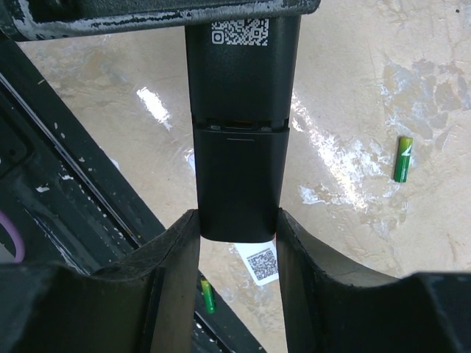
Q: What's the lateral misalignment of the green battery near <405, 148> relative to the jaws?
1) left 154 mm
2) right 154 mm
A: 2) right 154 mm
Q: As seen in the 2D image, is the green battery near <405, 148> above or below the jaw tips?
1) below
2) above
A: 2) above
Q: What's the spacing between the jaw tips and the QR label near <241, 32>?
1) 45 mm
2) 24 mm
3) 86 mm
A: 3) 86 mm
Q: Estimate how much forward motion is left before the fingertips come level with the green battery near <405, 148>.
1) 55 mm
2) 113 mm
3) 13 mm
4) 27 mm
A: 2) 113 mm
